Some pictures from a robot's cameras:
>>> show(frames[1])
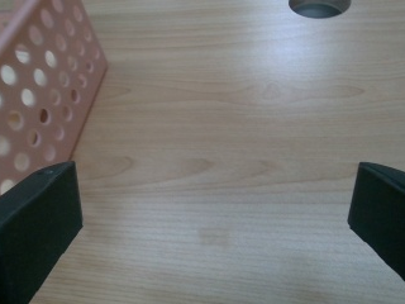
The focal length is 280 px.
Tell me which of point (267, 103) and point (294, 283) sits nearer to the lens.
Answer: point (294, 283)
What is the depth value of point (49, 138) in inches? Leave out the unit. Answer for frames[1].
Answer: 6.2
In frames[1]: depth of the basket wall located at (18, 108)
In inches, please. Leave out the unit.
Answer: 5.2
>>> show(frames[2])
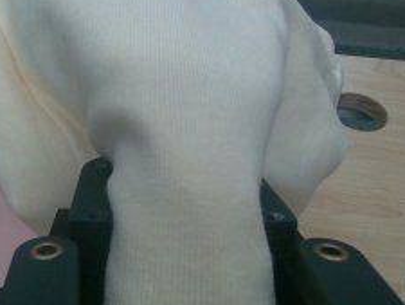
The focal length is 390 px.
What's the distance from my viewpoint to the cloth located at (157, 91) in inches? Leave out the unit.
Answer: 3.1
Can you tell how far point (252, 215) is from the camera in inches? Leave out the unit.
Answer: 3.0
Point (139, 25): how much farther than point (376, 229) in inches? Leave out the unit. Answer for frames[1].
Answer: 7.0
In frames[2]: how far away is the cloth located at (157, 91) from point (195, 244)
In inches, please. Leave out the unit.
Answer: 1.2
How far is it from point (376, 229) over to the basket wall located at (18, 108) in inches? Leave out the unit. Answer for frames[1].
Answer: 6.1
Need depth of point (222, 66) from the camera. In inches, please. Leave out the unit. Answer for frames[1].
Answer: 8.3
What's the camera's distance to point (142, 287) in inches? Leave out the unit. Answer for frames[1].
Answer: 5.4
